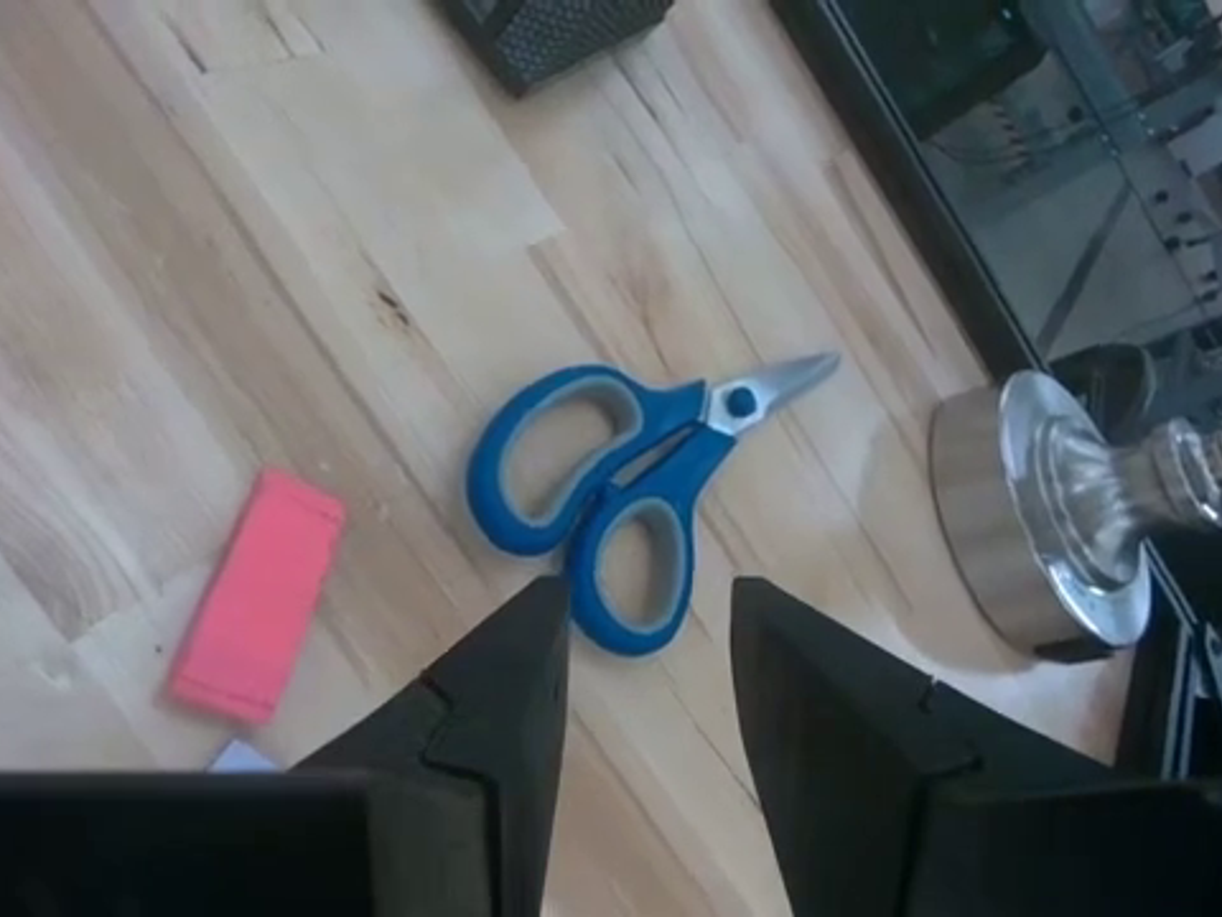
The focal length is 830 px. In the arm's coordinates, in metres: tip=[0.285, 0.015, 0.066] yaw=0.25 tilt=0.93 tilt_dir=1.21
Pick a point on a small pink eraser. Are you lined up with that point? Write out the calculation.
Small pink eraser: pixel (240, 653)
Spot straight below the gripper: (370, 665)
Offset right in the image: about -0.029 m
Offset up in the image: about 0.000 m
Image right, in the arm's axes = (cos(yaw), sin(yaw)) = (cos(0.25), sin(0.25)) = (0.969, 0.247)
Image up, in the arm's axes = (-sin(yaw), cos(yaw)) = (-0.247, 0.969)
Move = offset right * image right + offset up * image up = -0.029 * (0.969, 0.247) + 0.000 * (-0.247, 0.969) = (-0.028, -0.007) m
New position = tip + move = (0.285, 0.015) + (-0.028, -0.007) = (0.257, 0.008) m
Length of the move = sqrt((-0.028)^2 + (-0.007)^2) = 0.029 m
Lined up (within 0.02 m)? 0.029 >= 0.02, so no
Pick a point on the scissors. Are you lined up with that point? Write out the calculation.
Scissors: pixel (691, 419)
Spot straight below the gripper: (370, 665)
Offset right in the image: about 0.094 m
Offset up in the image: about 0.080 m
Image right, in the arm's axes = (cos(yaw), sin(yaw)) = (cos(0.25), sin(0.25)) = (0.969, 0.247)
Image up, in the arm's axes = (-sin(yaw), cos(yaw)) = (-0.247, 0.969)
Move = offset right * image right + offset up * image up = 0.094 * (0.969, 0.247) + 0.080 * (-0.247, 0.969) = (0.071, 0.101) m
New position = tip + move = (0.285, 0.015) + (0.071, 0.101) = (0.356, 0.116) m
Length of the move = sqrt(0.071^2 + 0.101^2) = 0.123 m
Lined up (within 0.02 m)? 0.123 >= 0.02, so no
